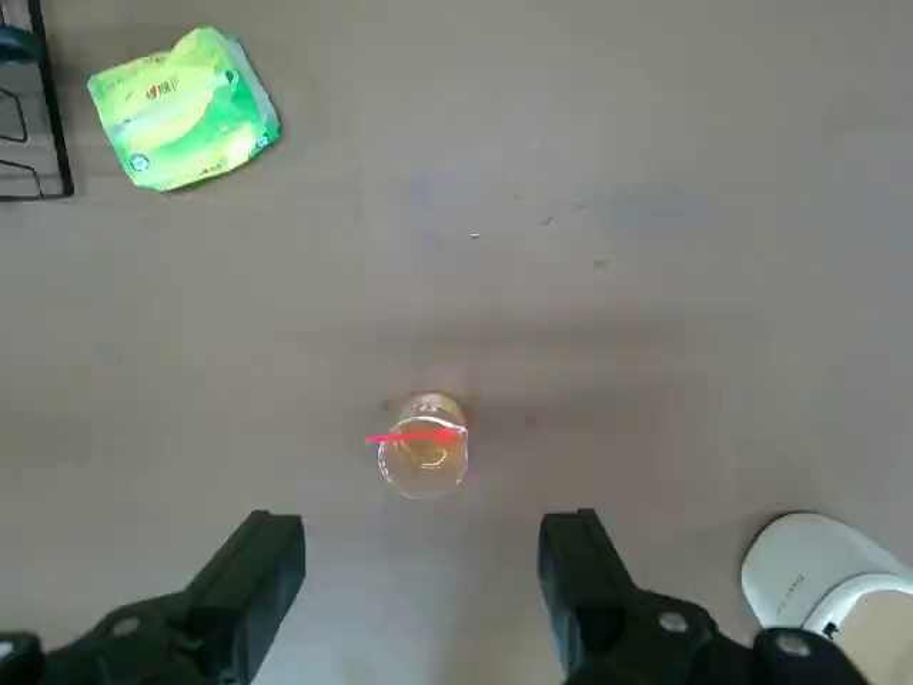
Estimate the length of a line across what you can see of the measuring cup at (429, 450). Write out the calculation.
True span: about 8.0 cm
Edge pixels: (398, 417), (460, 483)
Span in the image = sqrt((460 - 398)^2 + (483 - 417)^2) = 91 px
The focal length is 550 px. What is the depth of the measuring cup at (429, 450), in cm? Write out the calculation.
Distance from the camera = focal length * true span / span in the image = 550 * 8.0 / 91 = 48.4 cm
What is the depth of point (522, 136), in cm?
51.1
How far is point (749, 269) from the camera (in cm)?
52.4
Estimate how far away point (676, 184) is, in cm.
51.2
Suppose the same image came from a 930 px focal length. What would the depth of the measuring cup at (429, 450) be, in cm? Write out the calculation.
Distance from the camera = focal length * true span / span in the image = 930 * 8.0 / 91 = 81.8 cm
